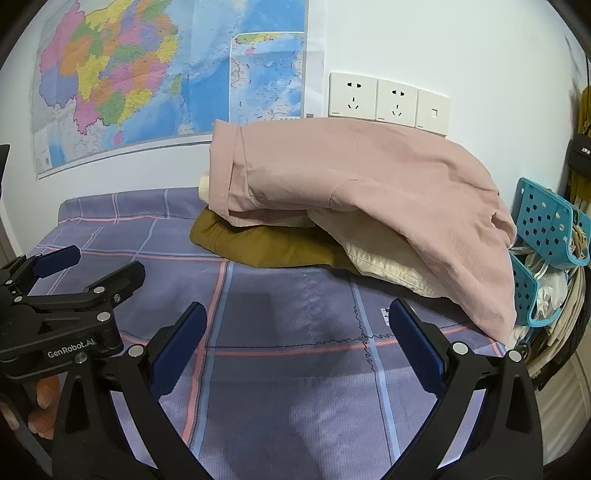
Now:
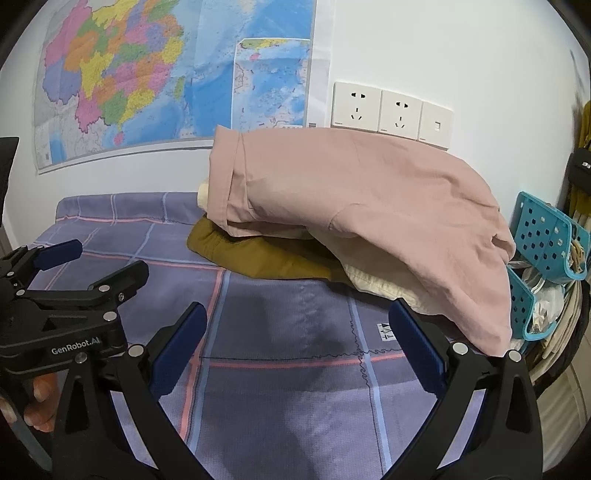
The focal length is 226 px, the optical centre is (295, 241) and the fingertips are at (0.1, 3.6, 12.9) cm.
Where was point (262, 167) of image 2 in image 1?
[261, 157]
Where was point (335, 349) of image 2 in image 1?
[339, 334]
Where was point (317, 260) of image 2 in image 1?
[319, 247]
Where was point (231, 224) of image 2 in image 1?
[233, 214]
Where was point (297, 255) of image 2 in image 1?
[299, 242]
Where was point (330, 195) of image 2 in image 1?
[329, 174]
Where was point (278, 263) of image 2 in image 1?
[281, 250]
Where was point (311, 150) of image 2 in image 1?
[309, 139]
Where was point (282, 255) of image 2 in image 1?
[284, 243]
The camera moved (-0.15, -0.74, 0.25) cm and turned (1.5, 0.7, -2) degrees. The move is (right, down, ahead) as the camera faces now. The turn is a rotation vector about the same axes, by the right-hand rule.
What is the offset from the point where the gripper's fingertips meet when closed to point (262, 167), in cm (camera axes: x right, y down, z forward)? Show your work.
Same point in image 1: (261, 157)
Lens distortion: small
Without the rotation = (261, 157) rotated by (-1.5, -0.7, 2) degrees = (261, 162)
Parallax in y = 162 - 167 = -5 px, too small to triangulate
Depth by eye ≈ 26.4 cm
Right of the camera ≈ -4.1 cm
Down from the camera ≈ -9.0 cm
Offset = (right, down, depth) - fingertips = (-4.1, -9.0, 26.4) - (0.1, 3.6, 12.9) = (-4.2, -12.6, 13.5) cm
Between the fingers? no
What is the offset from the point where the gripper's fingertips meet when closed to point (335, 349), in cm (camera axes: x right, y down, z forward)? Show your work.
Same point in image 1: (339, 334)
Lens distortion: small
Without the rotation = (339, 334) rotated by (-1.5, -0.7, 2) degrees = (333, 342)
Parallax in y = 342 - 349 = -7 px, too small to triangulate
Depth by eye ≈ 20.6 cm
Right of the camera ≈ 4.0 cm
Down from the camera ≈ 10.9 cm
Offset = (right, down, depth) - fingertips = (4.0, 10.9, 20.6) - (0.1, 3.6, 12.9) = (3.9, 7.3, 7.7) cm
Between the fingers? no
